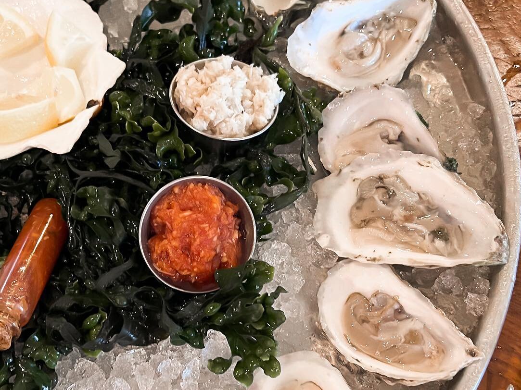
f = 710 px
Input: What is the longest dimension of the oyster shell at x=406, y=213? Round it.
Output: 4 inches
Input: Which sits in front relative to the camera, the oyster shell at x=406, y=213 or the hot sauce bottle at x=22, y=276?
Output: The hot sauce bottle
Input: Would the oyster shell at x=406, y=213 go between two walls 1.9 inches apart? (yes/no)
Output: No
